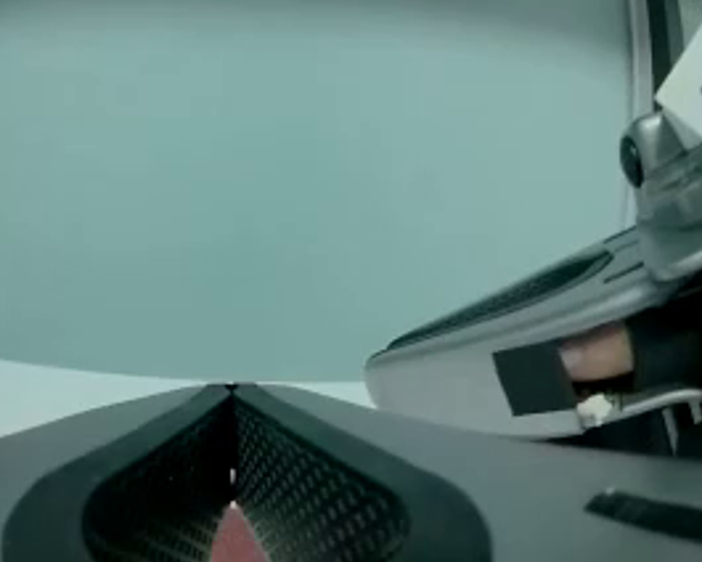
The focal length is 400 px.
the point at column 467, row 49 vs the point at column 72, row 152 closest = point at column 72, row 152
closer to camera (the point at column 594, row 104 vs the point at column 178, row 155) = point at column 178, row 155
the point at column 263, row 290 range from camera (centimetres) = 79
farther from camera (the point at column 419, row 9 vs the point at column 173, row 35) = point at column 419, row 9
